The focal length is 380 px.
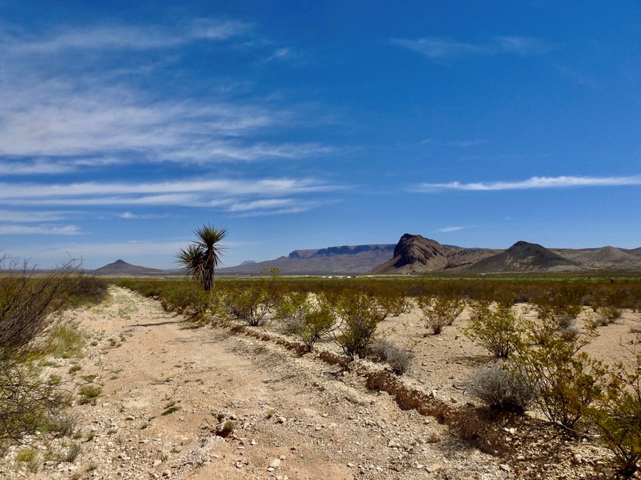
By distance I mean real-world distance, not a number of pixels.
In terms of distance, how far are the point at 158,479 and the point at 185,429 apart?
73.9 inches

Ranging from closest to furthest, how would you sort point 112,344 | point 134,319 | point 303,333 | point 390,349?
point 390,349 → point 303,333 → point 112,344 → point 134,319

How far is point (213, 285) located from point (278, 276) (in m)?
6.44

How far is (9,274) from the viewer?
718cm

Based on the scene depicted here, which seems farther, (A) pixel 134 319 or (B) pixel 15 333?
(A) pixel 134 319

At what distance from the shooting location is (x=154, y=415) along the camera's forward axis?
8242mm

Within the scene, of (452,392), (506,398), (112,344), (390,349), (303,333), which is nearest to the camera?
(506,398)

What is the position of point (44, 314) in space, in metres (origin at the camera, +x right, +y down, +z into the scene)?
(-5.13, 1.39, 7.03)

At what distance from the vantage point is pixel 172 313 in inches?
1102

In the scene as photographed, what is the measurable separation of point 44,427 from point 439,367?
30.1 feet

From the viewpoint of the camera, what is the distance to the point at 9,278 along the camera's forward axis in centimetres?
730

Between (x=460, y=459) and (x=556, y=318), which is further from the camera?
(x=556, y=318)

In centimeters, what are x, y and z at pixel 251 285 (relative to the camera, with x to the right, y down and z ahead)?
(-409, 271, 2261)

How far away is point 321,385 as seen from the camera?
30.7ft

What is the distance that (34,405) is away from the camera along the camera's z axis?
19.5 feet

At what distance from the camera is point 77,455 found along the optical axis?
6.27 metres

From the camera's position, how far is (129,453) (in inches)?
257

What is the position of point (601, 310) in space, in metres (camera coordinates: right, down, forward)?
(14.19, 3.55, 19.11)

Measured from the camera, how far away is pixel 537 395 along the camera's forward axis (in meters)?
6.67

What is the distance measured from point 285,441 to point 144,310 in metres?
27.1

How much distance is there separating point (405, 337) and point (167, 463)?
1128 cm

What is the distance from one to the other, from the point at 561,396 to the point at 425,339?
9.24m

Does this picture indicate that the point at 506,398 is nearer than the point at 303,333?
Yes
